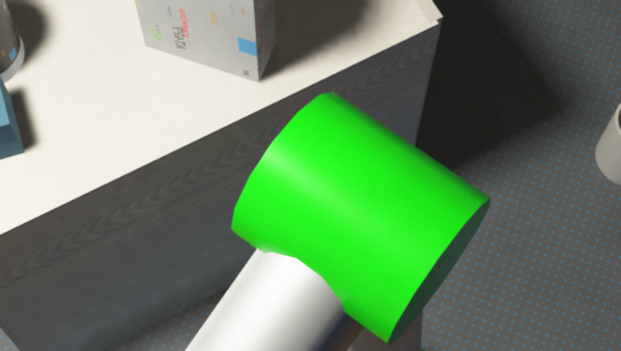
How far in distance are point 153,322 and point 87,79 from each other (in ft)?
1.231

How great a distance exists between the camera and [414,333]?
70.4cm

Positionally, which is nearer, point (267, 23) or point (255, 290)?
point (255, 290)

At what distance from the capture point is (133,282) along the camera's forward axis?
42.67 inches

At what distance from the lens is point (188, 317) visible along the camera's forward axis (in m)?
1.222

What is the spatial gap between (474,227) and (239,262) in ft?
2.320

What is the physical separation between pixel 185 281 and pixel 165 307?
0.053 meters

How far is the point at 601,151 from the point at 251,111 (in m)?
0.519

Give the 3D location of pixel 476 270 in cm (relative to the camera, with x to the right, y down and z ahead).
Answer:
(17.6, 10.1, 124.5)

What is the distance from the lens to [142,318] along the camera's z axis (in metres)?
1.182

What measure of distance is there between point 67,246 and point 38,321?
5.38 inches

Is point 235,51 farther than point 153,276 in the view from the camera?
No

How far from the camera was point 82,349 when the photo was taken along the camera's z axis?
117.1 centimetres

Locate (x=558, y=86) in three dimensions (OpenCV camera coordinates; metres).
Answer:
(0.281, -0.101, 1.333)

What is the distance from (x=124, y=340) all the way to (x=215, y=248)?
172 millimetres

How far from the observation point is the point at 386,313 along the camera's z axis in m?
0.464

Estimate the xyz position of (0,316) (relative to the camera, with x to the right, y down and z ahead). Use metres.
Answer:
(-0.262, 0.119, 0.992)

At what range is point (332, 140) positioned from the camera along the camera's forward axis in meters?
0.473

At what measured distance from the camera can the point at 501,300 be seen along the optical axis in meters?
1.232

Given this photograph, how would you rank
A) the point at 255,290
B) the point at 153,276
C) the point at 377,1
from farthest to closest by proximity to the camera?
the point at 153,276 > the point at 377,1 > the point at 255,290

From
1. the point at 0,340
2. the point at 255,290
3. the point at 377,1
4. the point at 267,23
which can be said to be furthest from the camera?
the point at 0,340

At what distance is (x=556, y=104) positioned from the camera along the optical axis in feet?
4.344

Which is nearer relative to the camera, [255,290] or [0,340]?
[255,290]
